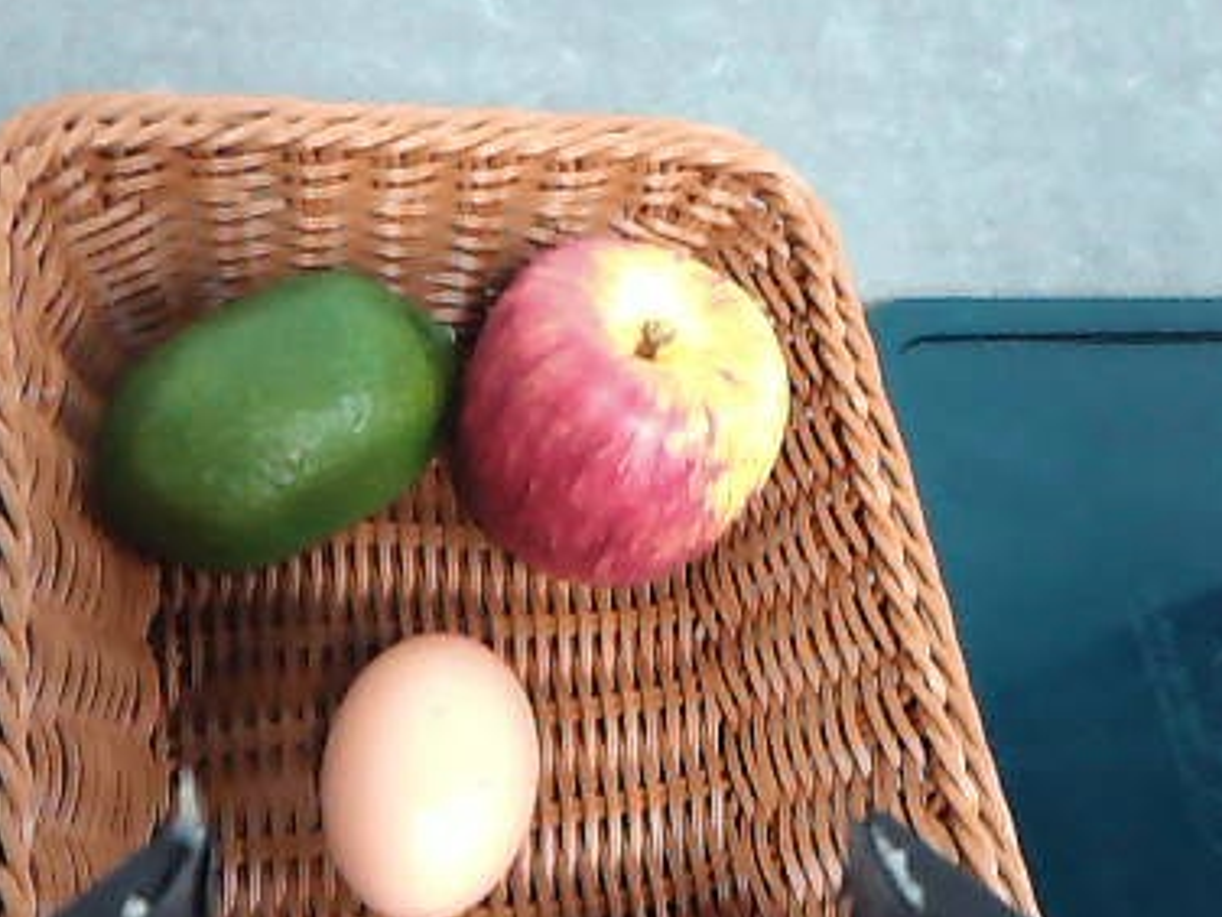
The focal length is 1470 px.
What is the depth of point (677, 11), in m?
0.460
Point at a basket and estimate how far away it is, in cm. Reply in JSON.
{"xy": [758, 697], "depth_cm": 33.9}
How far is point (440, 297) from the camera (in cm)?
36.7
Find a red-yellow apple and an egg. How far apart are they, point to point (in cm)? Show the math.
Red-yellow apple: pixel (622, 404), depth ≈ 29.6 cm
Egg: pixel (433, 739), depth ≈ 28.8 cm
Gap in the image plane ≈ 7.6 cm
Depth gap = 29.6 − 28.8 = 0.8 cm
Straight-line distance = √(gap in the image plane² + depth gap²) = √(7.6² + 0.8²) = 7.6 cm
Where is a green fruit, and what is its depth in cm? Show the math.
Position in the image: (261, 430)
Opposite edges: (101, 509), (449, 335)
Apparent span = √((449 − 101)² + (509 − 335)²) = 389 px
Physical span ≈ 8.3 cm
Distance from the camera = focal length × physical span ÷ apparent span = 1470 × 8.3 ÷ 389 = 31.4 cm
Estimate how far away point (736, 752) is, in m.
0.342
